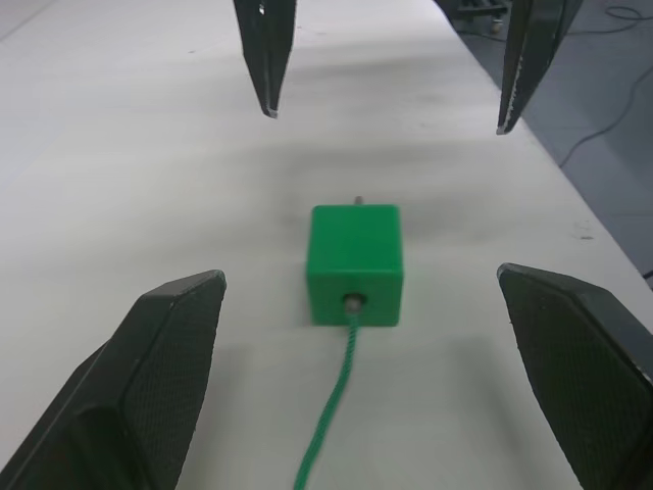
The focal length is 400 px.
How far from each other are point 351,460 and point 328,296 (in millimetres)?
45

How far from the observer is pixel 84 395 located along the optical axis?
56 millimetres

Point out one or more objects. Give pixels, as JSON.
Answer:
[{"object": "lace", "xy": [330, 413]}]

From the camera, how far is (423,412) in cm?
11.0

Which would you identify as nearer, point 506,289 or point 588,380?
point 588,380

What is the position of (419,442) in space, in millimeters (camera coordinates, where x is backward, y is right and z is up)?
(-105, 25, -52)

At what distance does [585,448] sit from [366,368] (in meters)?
0.063

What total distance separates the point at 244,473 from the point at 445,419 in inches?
2.14

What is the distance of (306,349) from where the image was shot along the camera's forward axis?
127mm

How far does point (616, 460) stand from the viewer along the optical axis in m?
0.061

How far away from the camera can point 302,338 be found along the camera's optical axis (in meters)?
0.130

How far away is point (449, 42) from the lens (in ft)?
0.969

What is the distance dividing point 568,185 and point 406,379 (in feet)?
0.396

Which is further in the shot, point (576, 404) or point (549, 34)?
point (549, 34)

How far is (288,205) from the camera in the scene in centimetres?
17.5

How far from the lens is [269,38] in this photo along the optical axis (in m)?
0.124

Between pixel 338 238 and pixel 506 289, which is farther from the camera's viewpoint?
pixel 338 238

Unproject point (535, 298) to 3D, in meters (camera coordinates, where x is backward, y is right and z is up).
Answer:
(-0.083, 0.043, -0.011)
